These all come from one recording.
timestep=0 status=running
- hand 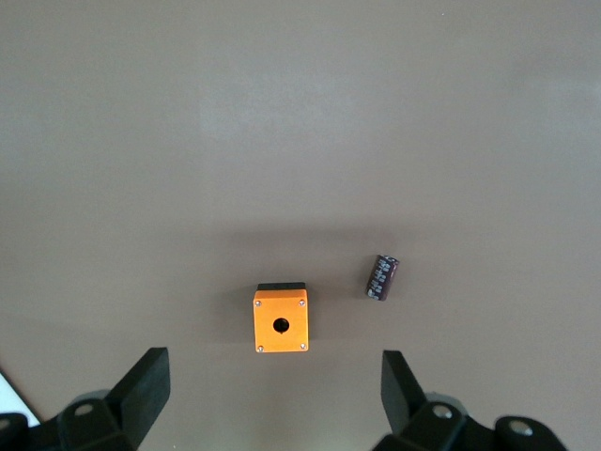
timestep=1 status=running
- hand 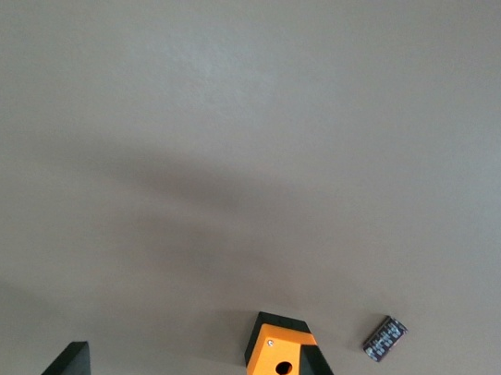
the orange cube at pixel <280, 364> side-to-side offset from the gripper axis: Right by 3.5 inches.
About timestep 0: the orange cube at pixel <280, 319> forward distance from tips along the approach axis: 12.9 inches.
